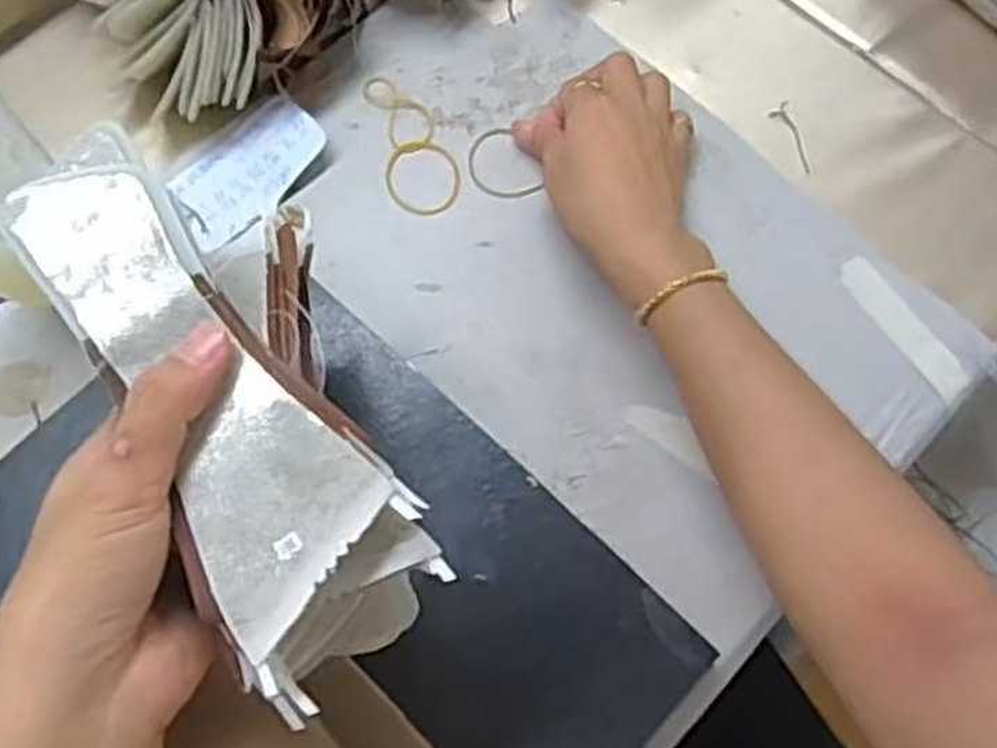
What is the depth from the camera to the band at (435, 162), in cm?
55.3
